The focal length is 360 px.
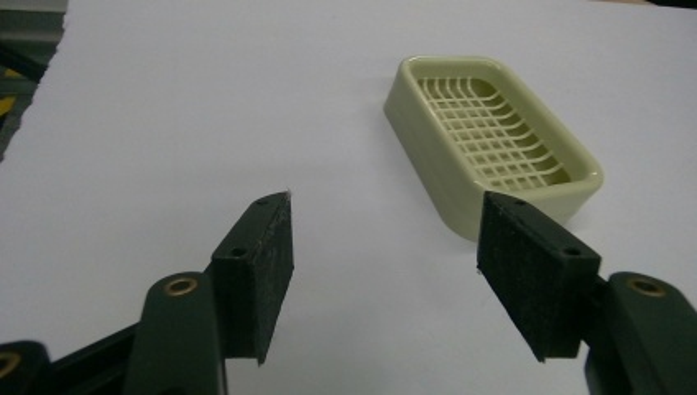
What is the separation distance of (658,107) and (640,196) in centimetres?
14.4

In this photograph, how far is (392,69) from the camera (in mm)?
275

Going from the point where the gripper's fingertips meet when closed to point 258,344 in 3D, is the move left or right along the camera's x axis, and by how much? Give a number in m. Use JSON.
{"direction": "left", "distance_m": 0.028}

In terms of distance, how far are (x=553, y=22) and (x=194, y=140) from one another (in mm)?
413

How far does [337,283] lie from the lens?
0.513 feet

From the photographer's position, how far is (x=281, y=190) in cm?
18.3

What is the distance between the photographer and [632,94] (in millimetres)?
326

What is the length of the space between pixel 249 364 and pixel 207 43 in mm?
219

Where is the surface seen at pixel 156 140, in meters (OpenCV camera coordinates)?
(-0.102, -0.030, 0.188)

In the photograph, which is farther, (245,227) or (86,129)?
(86,129)

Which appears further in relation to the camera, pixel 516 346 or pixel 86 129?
pixel 86 129

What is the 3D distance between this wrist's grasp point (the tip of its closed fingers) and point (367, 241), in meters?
0.061

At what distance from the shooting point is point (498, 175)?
0.656 feet

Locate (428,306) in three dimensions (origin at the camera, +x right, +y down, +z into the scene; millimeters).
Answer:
(35, 48, 157)

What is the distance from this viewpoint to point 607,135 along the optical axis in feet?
0.903

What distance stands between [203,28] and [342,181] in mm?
171

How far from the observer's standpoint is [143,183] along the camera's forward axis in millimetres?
170

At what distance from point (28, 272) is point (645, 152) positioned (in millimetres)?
379

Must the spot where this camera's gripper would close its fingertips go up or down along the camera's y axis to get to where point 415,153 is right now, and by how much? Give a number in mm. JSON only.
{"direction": "up", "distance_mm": 33}

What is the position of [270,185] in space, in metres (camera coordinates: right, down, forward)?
(-0.040, -0.007, 0.184)

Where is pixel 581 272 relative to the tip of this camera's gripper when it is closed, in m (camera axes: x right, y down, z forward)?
(0.035, 0.007, -0.046)

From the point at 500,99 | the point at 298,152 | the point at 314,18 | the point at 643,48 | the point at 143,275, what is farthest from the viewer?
the point at 643,48

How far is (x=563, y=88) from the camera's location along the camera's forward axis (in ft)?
1.014

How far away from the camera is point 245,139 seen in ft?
0.659

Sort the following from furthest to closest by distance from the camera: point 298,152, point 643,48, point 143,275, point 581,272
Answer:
1. point 643,48
2. point 298,152
3. point 143,275
4. point 581,272

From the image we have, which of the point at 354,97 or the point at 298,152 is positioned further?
the point at 354,97

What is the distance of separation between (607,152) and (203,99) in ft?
0.930
